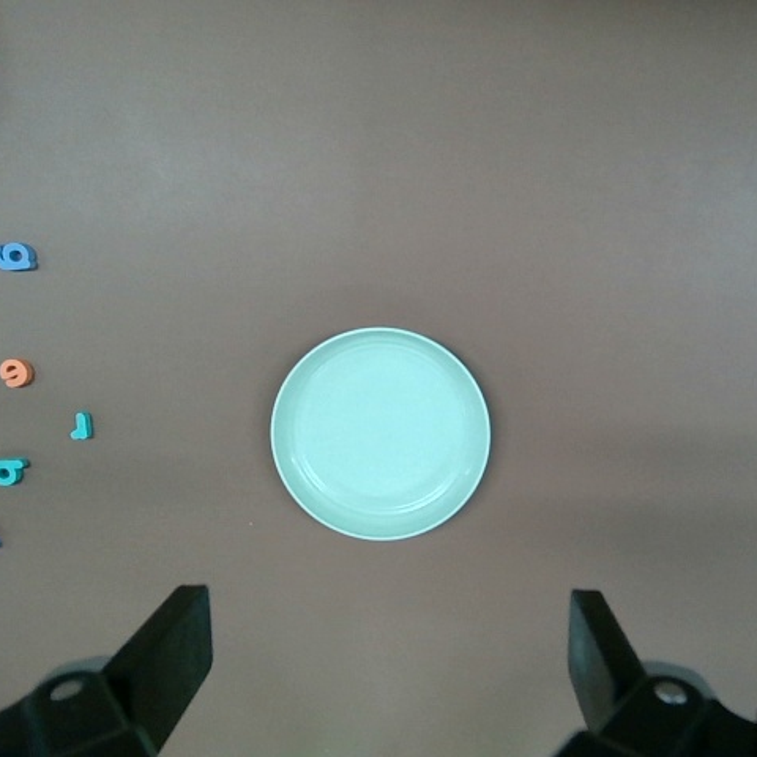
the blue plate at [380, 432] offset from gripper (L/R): left by 3.7 centimeters
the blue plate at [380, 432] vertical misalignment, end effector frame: down by 3.6 centimeters
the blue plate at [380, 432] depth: 57.4 centimeters
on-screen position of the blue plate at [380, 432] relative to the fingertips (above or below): above
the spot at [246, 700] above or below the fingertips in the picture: below
